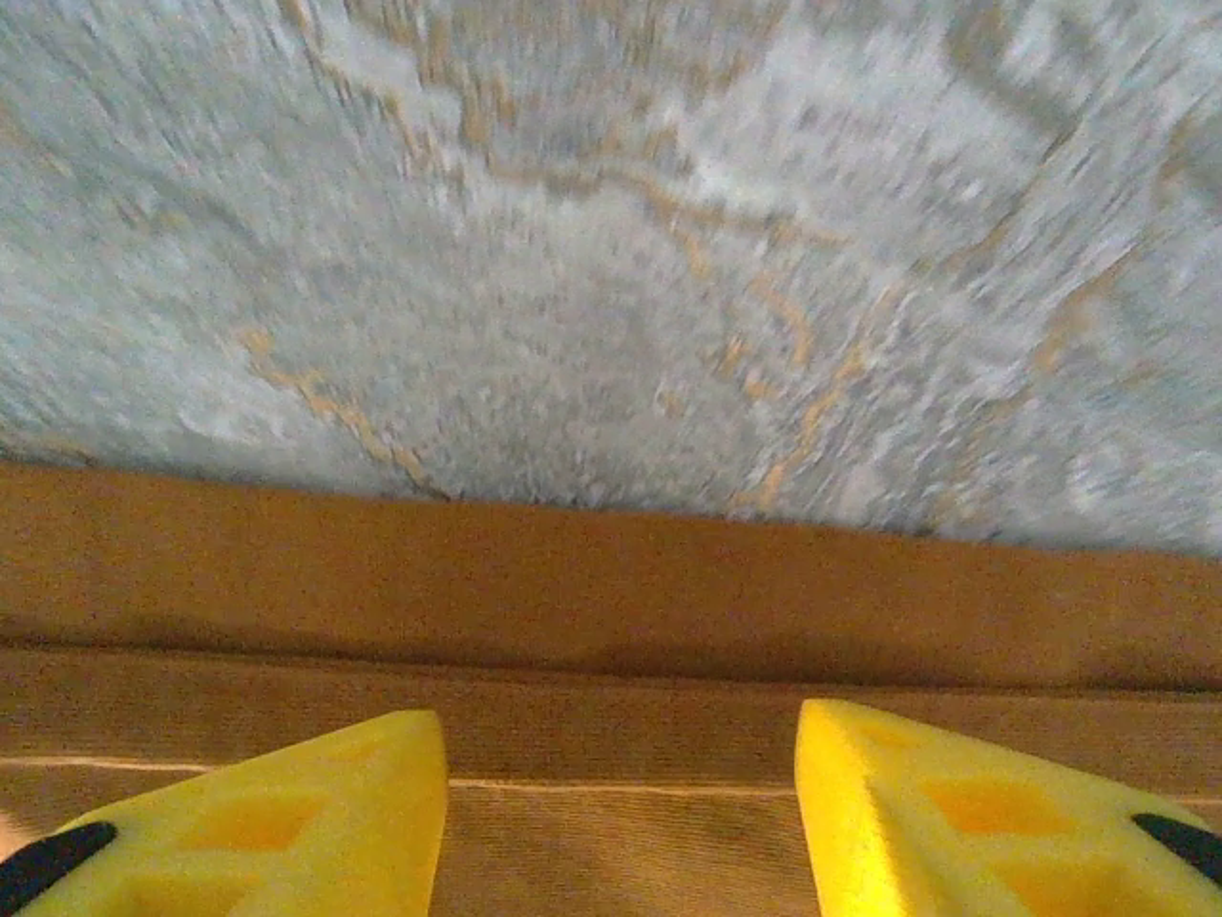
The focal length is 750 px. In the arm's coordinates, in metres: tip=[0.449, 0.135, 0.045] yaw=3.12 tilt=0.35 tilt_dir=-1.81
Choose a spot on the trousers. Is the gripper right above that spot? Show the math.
Trousers: at (611, 726)
Where the gripper would land: (609, 671)
Gap right in the image ≈ 0.000 m
Gap up in the image ≈ -0.008 m
Image right, in the arm's axes = (cos(yaw), sin(yaw)) = (cos(3.12), sin(3.12)) = (-1.000, 0.022)
Image up, in the arm's axes = (-sin(yaw), cos(yaw)) = (-0.022, -1.000)
Move = gap right × image right + gap up × image up = 0.000 × (-1.000, 0.022) + (-0.008) × (-0.022, -1.000) = (0.000, 0.008) m
Target = tip + move = (0.449, 0.135) + (0.000, 0.008) = (0.449, 0.143) m
Length of the move = √(0.000² + 0.008²) = 0.008 m
Lined up (within 0.02 m)? 0.008 < 0.02, so yes
